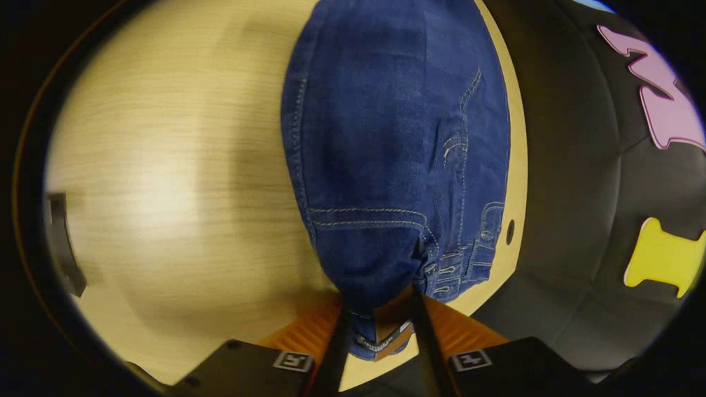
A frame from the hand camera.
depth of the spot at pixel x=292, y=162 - 0.099 meters
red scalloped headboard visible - no
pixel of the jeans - x=391, y=138
